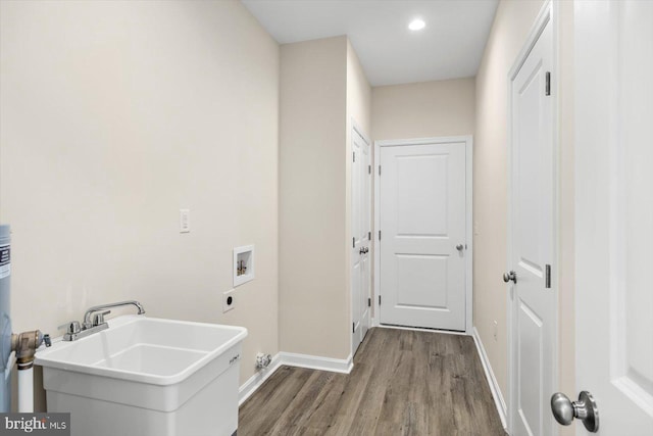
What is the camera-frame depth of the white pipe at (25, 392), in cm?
93.4
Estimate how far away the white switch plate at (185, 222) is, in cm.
189.6
